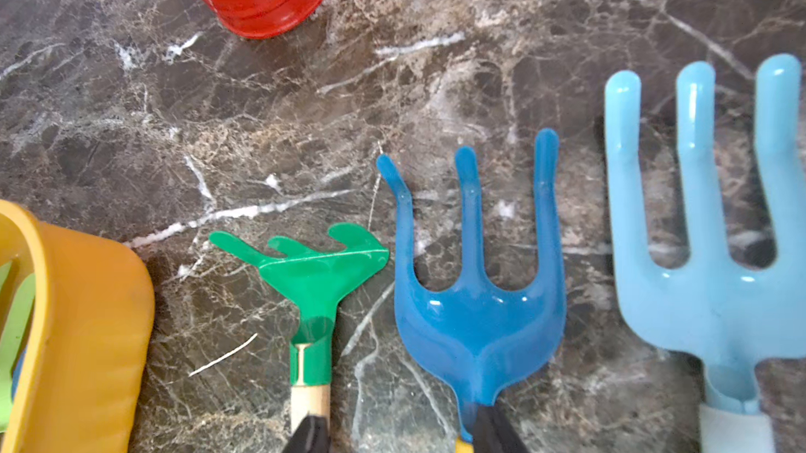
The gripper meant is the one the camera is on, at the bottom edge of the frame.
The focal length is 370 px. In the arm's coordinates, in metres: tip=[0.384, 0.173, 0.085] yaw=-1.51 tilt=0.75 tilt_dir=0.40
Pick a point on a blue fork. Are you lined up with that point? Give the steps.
Blue fork: pixel (479, 332)
Spot straight below the gripper: (450, 391)
Error right in the picture ≈ 0.014 m
Error up in the picture ≈ 0.024 m
Picture right, in the arm's axes = (cos(yaw), sin(yaw)) = (cos(-1.51), sin(-1.51)) = (0.061, -0.998)
Picture up, in the arm's axes = (-sin(yaw), cos(yaw)) = (0.998, 0.061)
Move = error right * picture right + error up * picture up = 0.014 * (0.061, -0.998) + 0.024 * (0.998, 0.061) = (0.025, -0.013) m
New position = tip + move = (0.384, 0.173) + (0.025, -0.013) = (0.409, 0.160) m
Length of the move = sqrt(0.025^2 + (-0.013)^2) = 0.028 m
Lined up (within 0.02 m)? 0.028 >= 0.02, so no
